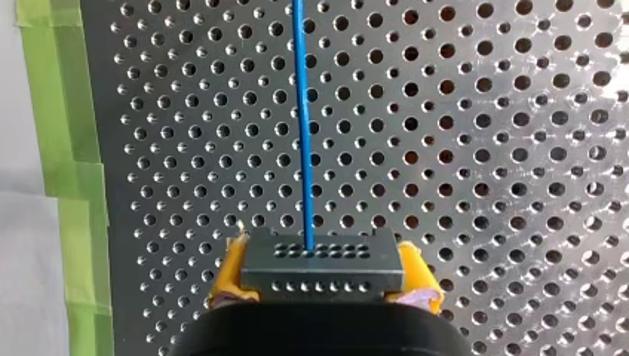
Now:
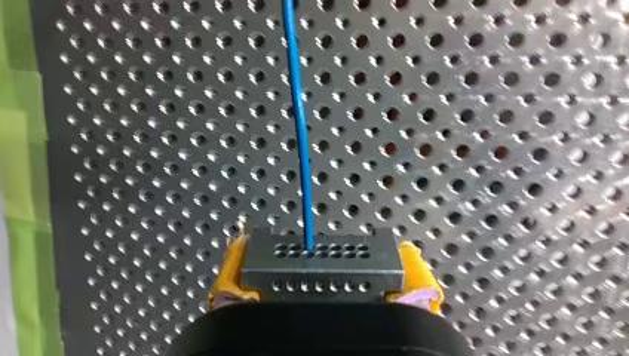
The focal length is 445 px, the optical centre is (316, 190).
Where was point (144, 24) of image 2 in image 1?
[207, 118]
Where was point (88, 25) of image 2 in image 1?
[153, 121]
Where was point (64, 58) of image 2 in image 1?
[129, 150]
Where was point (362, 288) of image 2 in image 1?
moved
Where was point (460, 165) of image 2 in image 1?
[517, 236]
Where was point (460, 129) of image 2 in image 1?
[515, 203]
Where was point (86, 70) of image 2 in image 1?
[151, 161]
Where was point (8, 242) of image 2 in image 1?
[67, 326]
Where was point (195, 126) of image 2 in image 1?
[255, 209]
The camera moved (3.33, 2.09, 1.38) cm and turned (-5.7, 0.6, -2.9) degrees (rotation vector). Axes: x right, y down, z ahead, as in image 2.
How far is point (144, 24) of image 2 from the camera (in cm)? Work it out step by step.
Match in image 1: (207, 118)
Lens distortion: small
Without the rotation = (207, 118) rotated by (5.7, -0.6, 2.9) degrees = (205, 66)
Parallax in x = 205 - 144 = 61 px
Pixels from centre = 205 - 316 = -111 px
Depth = (focal length * move right - pixels from centre * move ahead) / parallax = (445 * 3.33 - (-111) * 1.38) / 61 = (1481.85 - (-153.18)) / 61 = 1635.03 / 61 = 26.8 cm
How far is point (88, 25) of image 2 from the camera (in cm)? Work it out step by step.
Match in image 1: (153, 121)
Lens distortion: small
Without the rotation = (153, 121) rotated by (5.7, -0.6, 2.9) degrees = (149, 66)
Parallax in x = 149 - 88 = 61 px
Pixels from centre = 149 - 316 = -167 px
Depth = (focal length * move right - pixels from centre * move ahead) / parallax = (445 * 3.33 - (-167) * 1.38) / 61 = (1481.85 - (-230.46)) / 61 = 1712.31 / 61 = 28.1 cm
